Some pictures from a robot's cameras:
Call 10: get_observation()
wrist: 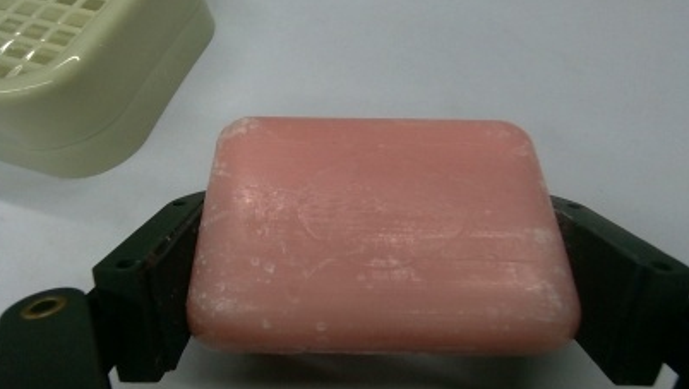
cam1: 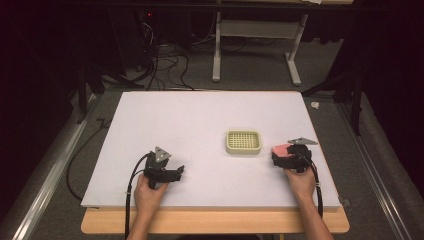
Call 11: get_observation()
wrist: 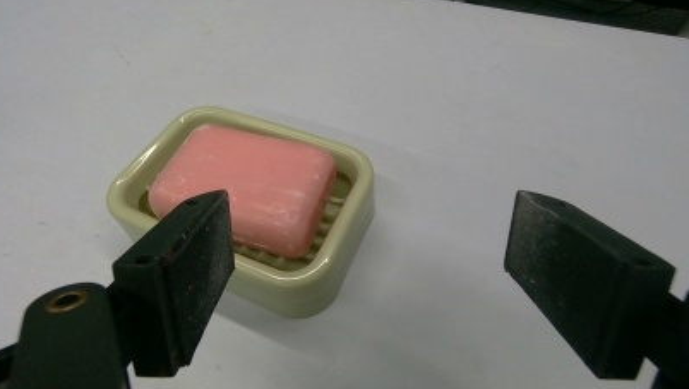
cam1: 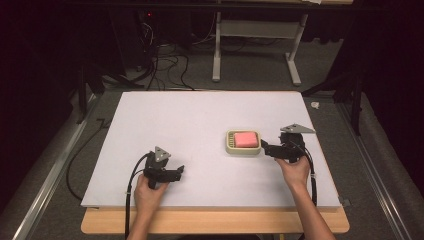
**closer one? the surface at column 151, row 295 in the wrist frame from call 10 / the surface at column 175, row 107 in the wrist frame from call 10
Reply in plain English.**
It looks like the surface at column 151, row 295 in the wrist frame from call 10 is nearer.

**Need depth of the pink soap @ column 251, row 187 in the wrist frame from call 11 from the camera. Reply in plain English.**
I'd say 16.6 cm.

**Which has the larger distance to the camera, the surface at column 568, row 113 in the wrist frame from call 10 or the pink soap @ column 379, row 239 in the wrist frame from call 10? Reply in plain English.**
It would be the surface at column 568, row 113 in the wrist frame from call 10.

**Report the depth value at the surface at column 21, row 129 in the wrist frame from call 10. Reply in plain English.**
9.4 cm or so.

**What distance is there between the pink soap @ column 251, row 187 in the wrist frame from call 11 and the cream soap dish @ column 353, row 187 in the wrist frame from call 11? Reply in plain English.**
Roughly 4.9 cm.

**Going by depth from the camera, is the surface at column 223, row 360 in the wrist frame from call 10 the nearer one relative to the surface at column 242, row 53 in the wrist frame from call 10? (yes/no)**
yes

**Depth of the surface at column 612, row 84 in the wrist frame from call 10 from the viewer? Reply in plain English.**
13.3 cm, roughly.

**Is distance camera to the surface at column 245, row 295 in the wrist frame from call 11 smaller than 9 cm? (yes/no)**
no

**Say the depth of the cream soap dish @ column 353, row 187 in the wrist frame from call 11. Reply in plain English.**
Roughly 18.2 cm from the viewpoint.

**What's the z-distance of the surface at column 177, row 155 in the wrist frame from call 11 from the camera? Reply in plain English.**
About 17.9 cm.

